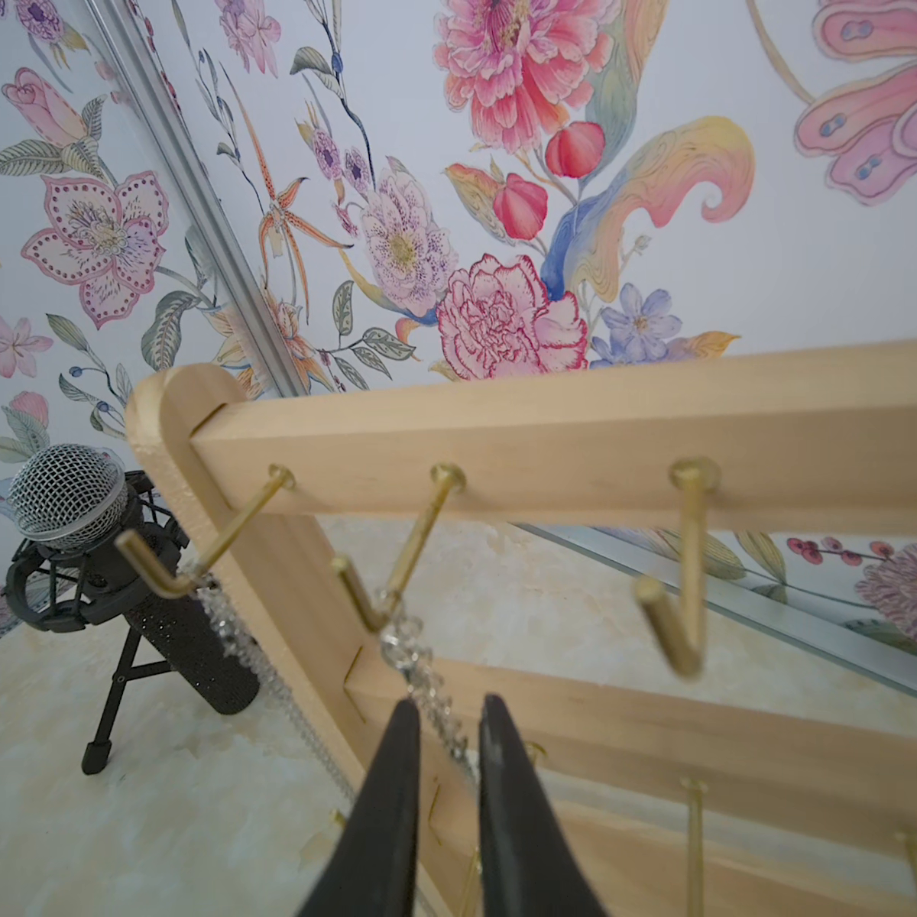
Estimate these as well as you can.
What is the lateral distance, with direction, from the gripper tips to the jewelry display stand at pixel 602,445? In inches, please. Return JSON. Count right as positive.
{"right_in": 0.9}

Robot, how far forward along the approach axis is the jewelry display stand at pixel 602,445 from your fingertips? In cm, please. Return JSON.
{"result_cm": 0.6}

